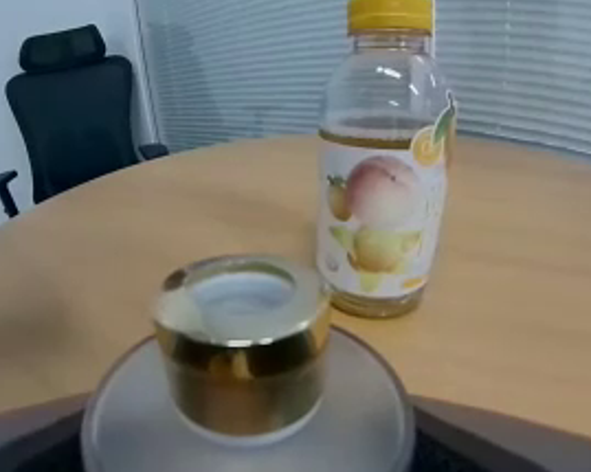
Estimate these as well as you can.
Question: Tell me how far into the scene pixel x=5, y=128 sits, measured from the camera. (Unit: millimetres) Return JSON.
Answer: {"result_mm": 999}

Question: Tell me how far into the scene pixel x=473, y=203 sits, measured from the camera. (Unit: millimetres) Return JSON.
Answer: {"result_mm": 354}

Question: the camera and pixel x=365, y=405 less than 39 millimetres apart? Return JSON.
Answer: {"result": false}

Question: Tell me if pixel x=372, y=77 is beyond 210 millimetres from the camera. Return JSON.
Answer: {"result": false}

Question: Tell me if pixel x=328, y=189 is nearer to the camera than 300 millimetres. Return JSON.
Answer: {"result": true}

